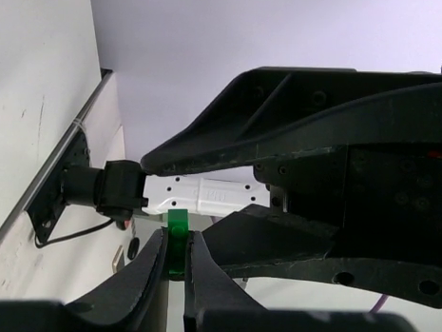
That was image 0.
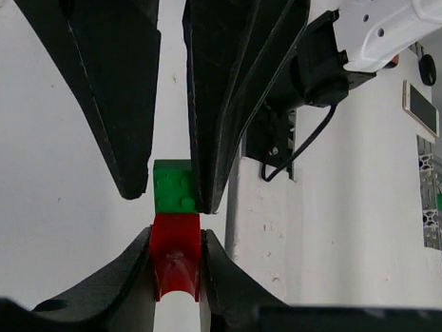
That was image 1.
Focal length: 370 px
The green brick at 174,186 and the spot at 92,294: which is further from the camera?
green brick at 174,186
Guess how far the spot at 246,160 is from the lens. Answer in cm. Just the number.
47.3
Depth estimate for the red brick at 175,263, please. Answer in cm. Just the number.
10.1
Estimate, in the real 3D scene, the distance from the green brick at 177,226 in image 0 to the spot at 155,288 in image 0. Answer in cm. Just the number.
5.1
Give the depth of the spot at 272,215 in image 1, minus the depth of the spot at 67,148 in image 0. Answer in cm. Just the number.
-8.7
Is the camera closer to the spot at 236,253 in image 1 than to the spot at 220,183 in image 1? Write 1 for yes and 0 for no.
0
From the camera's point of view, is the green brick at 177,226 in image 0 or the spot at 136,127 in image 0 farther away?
spot at 136,127 in image 0
